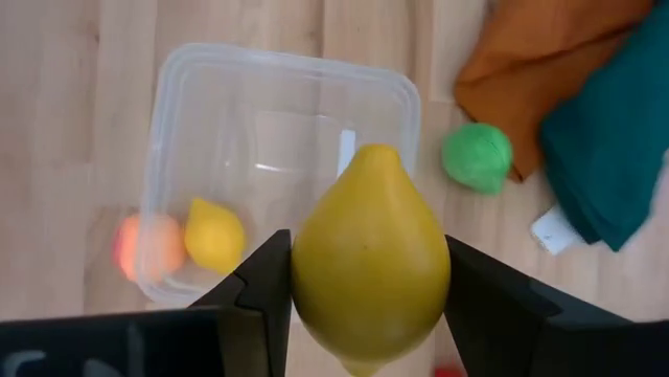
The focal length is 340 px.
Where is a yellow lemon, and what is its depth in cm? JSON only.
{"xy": [370, 246], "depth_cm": 8.0}
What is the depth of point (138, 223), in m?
0.24
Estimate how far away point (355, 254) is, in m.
0.08
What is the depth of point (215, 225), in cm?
24.1
